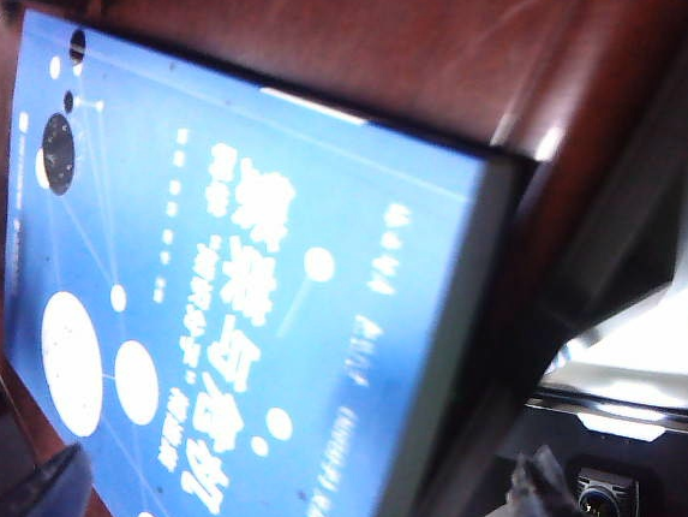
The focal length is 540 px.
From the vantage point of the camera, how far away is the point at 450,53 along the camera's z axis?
0.120 metres

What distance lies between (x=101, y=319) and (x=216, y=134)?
0.099m

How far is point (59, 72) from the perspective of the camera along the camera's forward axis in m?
0.218

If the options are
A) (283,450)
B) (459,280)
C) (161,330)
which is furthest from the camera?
(161,330)

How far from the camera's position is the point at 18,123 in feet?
0.833

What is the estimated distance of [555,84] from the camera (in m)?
0.106

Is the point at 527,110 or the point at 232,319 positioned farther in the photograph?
the point at 232,319

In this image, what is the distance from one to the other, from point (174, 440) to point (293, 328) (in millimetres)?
72

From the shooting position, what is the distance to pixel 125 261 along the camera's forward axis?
0.191 metres

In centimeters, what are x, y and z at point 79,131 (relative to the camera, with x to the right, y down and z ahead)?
(-10.0, -4.8, 20.8)

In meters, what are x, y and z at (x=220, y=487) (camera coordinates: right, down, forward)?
(-0.036, 0.067, 0.162)

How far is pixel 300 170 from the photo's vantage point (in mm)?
128

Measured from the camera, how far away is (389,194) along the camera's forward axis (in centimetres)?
11.2

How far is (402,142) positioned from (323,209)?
0.086 feet

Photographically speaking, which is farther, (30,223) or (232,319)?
(30,223)

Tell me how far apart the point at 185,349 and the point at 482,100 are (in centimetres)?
11.3

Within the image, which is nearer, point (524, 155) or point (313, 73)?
point (524, 155)

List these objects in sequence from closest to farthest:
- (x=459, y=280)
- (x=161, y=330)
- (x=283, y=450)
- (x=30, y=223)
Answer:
(x=459, y=280), (x=283, y=450), (x=161, y=330), (x=30, y=223)

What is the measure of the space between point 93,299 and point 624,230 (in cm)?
18.3

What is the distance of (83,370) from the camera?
22.3 centimetres

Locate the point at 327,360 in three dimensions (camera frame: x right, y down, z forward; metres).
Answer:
(-0.004, 0.024, 0.128)

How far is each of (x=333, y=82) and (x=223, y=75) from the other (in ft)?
0.096

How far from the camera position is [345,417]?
0.126 meters
